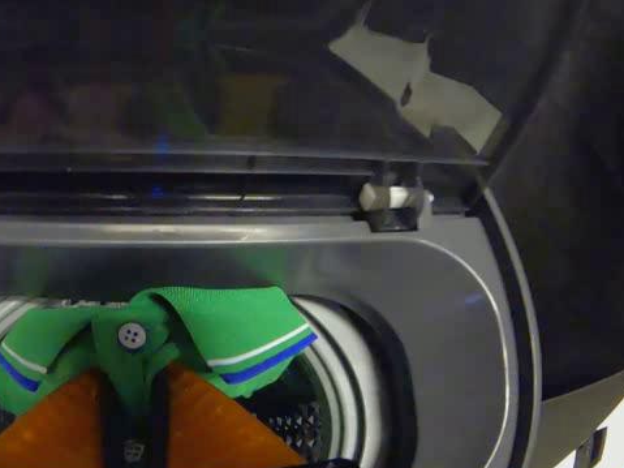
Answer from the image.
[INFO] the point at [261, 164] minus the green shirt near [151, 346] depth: 43 millimeters.
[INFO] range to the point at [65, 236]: 150 millimeters.
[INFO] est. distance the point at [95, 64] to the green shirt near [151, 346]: 111 millimeters.
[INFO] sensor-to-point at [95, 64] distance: 113 millimeters.
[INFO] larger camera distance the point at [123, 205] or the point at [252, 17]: The point at [123, 205].
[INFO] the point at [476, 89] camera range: 178 millimeters.
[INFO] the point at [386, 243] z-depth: 206 millimeters.
